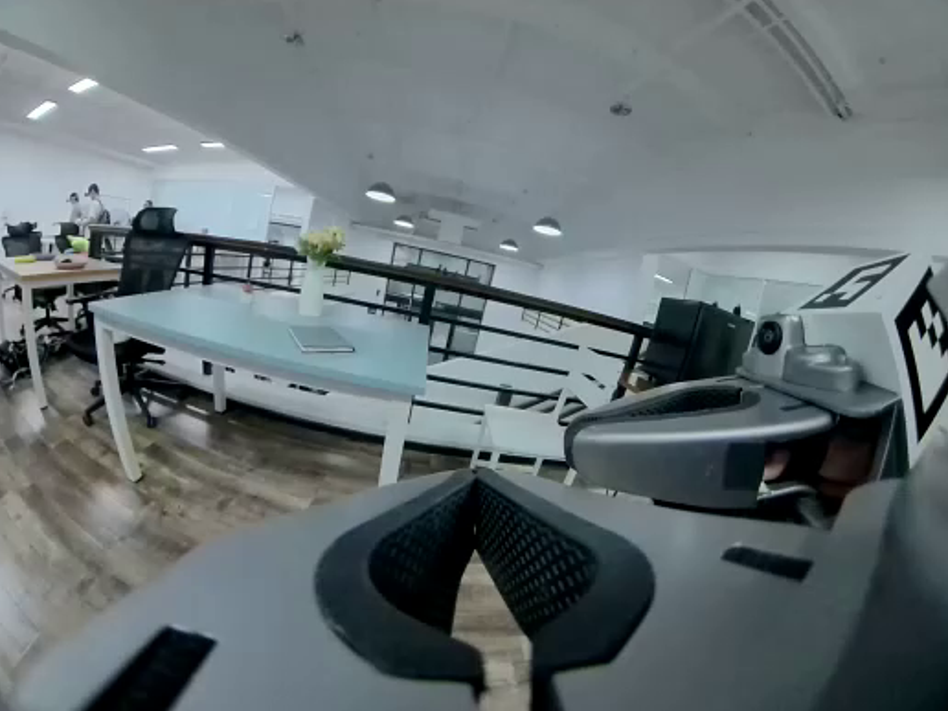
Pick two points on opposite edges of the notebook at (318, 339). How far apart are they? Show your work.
Real span ≈ 16.2 cm
Edges: (294, 339), (348, 339)
Span in pixels = 348 − 294 = 54 px
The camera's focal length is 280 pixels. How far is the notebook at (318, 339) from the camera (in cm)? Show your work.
Distance = focal length × real span / span in pixels = 280 × 16.2 / 54 = 84.0 cm
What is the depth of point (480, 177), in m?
4.291
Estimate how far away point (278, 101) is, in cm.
245.0
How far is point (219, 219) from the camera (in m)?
4.150
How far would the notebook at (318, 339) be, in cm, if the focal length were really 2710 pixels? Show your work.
Distance = focal length × real span / span in pixels = 2710 × 16.2 / 54 = 813.0 cm
